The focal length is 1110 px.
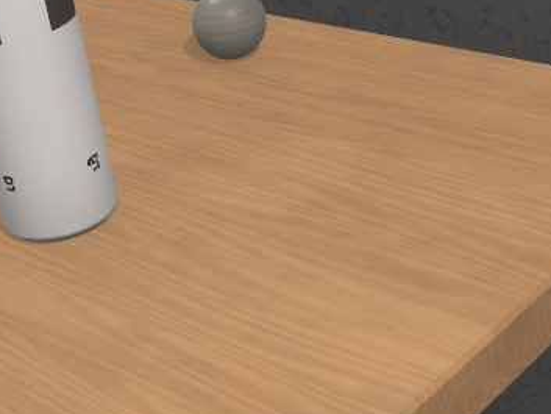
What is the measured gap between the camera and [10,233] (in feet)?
1.620

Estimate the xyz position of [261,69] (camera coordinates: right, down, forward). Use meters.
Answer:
(-0.008, -0.077, 0.623)

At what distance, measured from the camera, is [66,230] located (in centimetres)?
47.6

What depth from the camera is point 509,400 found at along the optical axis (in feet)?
3.795

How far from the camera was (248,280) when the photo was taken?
437mm

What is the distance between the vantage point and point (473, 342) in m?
0.386

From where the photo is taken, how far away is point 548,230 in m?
0.442

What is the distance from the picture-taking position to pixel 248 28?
2.027 feet

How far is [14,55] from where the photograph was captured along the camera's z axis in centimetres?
43.5

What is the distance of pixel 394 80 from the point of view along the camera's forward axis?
586 millimetres

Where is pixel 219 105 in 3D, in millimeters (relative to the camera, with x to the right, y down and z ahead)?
(-30, -54, 587)
